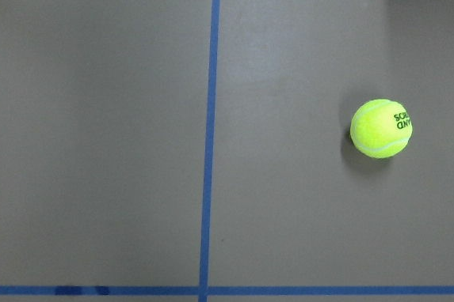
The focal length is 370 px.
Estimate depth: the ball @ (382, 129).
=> approximately 39.6 centimetres
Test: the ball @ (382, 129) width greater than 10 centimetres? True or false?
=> false
